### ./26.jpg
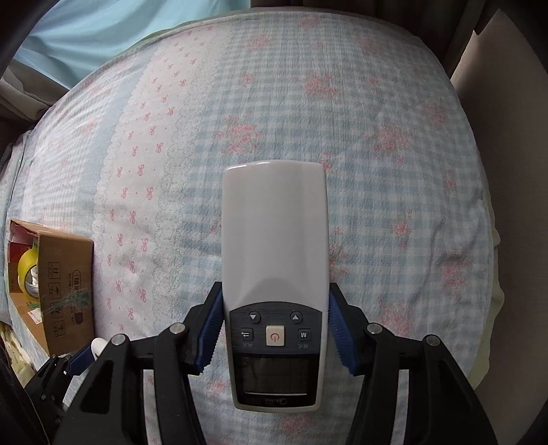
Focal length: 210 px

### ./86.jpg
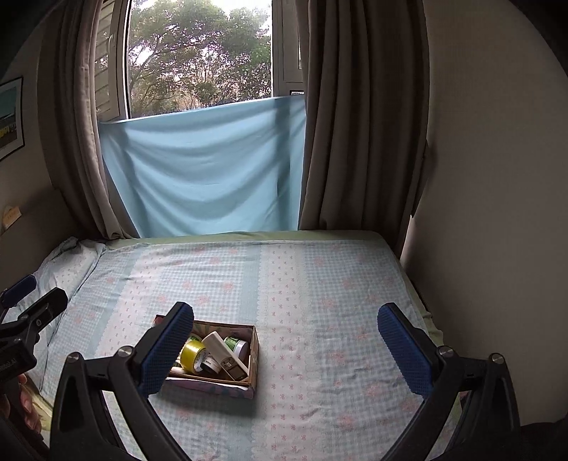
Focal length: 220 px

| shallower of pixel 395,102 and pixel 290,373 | pixel 290,373 |
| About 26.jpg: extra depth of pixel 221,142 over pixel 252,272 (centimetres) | 12.1 |
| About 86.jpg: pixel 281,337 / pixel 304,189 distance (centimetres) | 65.9 |
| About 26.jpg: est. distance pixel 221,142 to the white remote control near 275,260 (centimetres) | 18.1 |
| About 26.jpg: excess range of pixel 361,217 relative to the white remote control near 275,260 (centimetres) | 9.3 |
